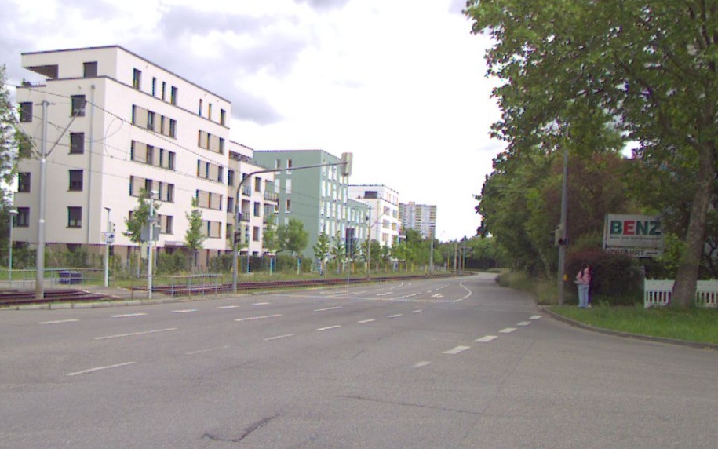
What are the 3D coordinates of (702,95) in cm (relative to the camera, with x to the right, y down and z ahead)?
(1003, -366, 2590)

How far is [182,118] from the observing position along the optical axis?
73308 millimetres

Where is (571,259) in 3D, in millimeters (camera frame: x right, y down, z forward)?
(8186, 1384, 32796)

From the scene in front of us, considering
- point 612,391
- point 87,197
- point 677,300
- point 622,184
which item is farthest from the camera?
point 87,197

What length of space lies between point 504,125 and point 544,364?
55.4 feet

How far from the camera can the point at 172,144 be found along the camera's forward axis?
7118 centimetres

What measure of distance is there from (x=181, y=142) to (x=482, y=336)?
200 ft

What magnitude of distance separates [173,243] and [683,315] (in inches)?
1970

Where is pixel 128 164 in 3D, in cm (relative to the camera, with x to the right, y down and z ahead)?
(-1939, -492, 6312)

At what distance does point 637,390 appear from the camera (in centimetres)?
963

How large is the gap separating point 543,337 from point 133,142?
176ft

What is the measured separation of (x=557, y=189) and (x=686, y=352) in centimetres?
2266

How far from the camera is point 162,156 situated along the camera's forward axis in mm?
69358

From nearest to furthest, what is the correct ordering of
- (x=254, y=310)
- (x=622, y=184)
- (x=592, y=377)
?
(x=592, y=377) < (x=254, y=310) < (x=622, y=184)

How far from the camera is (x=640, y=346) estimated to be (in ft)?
50.8

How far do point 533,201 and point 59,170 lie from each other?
36.8 metres

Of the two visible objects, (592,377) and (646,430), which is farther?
(592,377)

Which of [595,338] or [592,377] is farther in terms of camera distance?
[595,338]

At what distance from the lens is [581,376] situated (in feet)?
35.2

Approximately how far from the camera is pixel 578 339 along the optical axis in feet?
53.5

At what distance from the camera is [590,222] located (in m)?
38.9

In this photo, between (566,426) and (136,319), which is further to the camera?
(136,319)

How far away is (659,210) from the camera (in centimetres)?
3380
